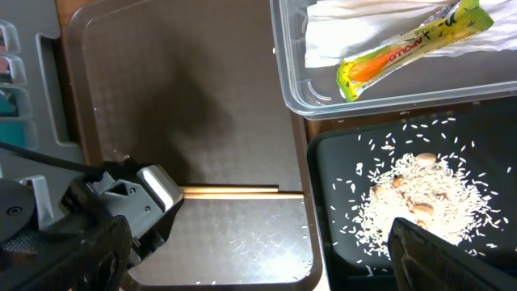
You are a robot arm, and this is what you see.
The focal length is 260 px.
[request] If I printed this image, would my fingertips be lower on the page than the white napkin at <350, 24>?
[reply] Yes.
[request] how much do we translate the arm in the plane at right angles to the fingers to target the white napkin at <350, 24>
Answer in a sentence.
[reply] To line the gripper up with the white napkin at <350, 24>, it should move 0.092 metres to the right and 0.072 metres up.
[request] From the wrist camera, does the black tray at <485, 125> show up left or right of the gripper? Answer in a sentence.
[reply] To line up with the black tray at <485, 125>, the gripper must shift right.
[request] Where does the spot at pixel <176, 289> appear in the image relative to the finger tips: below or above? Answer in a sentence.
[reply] The spot at pixel <176, 289> appears below the finger tips in the image.
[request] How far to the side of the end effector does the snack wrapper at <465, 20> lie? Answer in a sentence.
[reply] Measured sideways from the fingers, the position of the snack wrapper at <465, 20> is 0.180 metres to the right.
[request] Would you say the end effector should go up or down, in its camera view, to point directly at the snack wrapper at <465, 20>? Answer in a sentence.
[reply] In the gripper's camera frame, the direction toward the snack wrapper at <465, 20> is up.
